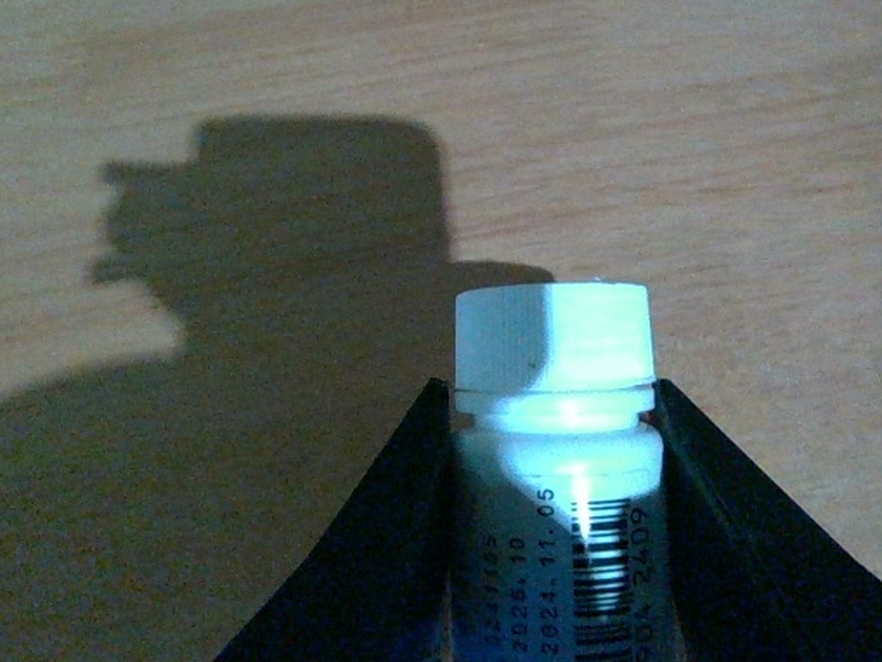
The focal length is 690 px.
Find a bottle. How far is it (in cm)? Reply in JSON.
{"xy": [562, 576], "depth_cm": 7.6}
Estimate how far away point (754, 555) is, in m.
0.07
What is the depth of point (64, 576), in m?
0.11
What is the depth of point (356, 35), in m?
0.15
